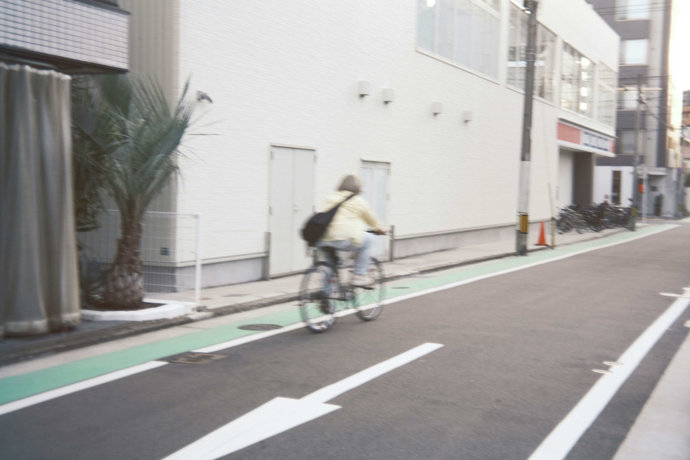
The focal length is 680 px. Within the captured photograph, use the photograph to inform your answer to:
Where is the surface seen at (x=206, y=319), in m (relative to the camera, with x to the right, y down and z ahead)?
(-1.75, 1.13, 8.53)

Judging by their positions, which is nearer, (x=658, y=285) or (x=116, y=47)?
(x=116, y=47)

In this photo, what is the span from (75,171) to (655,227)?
36.4m

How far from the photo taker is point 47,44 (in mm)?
7109

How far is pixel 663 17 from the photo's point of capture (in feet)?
177

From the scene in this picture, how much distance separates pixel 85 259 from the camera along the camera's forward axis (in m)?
8.74

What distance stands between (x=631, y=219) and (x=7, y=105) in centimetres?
3186

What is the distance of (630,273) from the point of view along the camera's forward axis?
1405cm

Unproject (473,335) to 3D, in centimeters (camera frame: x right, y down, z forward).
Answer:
(145, 119, 761)

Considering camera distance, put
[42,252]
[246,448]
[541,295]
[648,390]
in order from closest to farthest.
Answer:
1. [246,448]
2. [648,390]
3. [42,252]
4. [541,295]

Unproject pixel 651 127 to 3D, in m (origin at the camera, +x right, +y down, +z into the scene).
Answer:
(25.92, -8.62, 57.09)

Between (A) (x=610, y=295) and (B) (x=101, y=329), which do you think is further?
(A) (x=610, y=295)

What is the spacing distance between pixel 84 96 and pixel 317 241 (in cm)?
334

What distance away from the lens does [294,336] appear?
763 cm

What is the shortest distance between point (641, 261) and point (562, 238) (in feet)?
29.2

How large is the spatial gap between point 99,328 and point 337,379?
3115mm

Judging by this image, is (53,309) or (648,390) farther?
(53,309)

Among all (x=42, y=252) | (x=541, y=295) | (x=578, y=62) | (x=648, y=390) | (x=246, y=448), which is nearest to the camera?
(x=246, y=448)

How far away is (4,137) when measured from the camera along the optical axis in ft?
22.1

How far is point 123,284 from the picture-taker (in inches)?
322

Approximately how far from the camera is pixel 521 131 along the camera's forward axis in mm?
26016

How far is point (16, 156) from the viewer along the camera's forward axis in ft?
22.1

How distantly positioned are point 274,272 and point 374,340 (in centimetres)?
518
